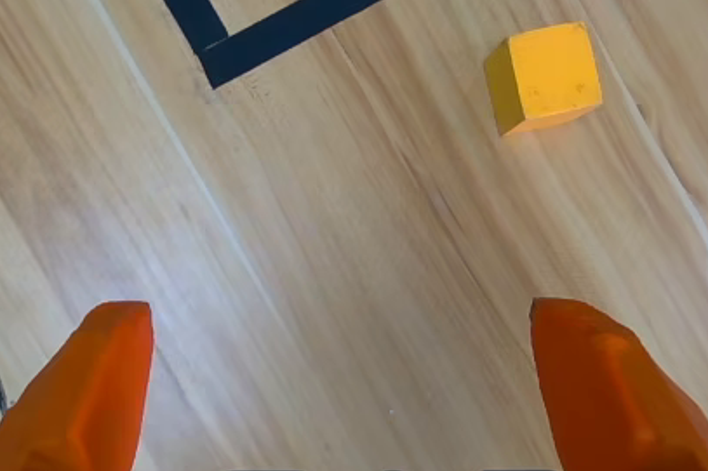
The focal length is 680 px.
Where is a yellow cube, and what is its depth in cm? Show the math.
Pixel: (543, 75)
Endpoints: (491, 91), (596, 64)
Apparent size = sqrt((596 - 491)^2 + (91 - 64)^2) = 108 px
Actual size ≈ 4.9 cm
Depth = focal length * actual size / apparent size = 680 * 4.9 / 108 = 30.9 cm
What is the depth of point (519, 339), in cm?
35.3
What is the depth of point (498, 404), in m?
0.352
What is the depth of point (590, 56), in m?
0.314
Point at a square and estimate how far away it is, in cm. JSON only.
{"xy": [230, 54], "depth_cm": 34.4}
